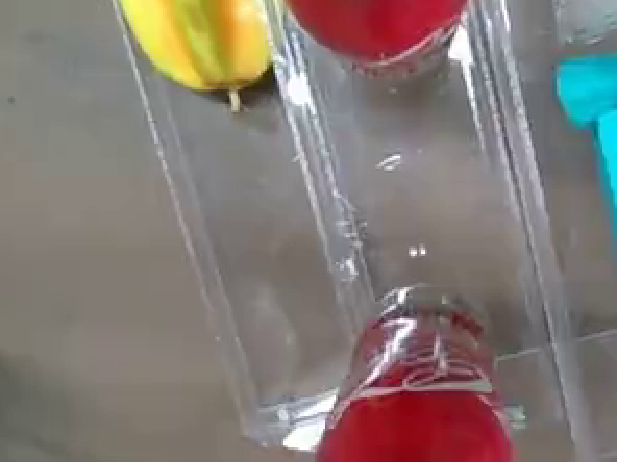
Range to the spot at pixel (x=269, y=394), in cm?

42.5

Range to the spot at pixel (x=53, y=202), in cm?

42.9

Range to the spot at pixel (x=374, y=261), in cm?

41.0

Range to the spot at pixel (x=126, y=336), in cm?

43.2

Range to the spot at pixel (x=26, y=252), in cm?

43.4

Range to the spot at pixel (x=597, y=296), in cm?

39.4

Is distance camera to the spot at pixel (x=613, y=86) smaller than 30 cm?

yep

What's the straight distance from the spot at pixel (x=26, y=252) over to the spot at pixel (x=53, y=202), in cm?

2.9

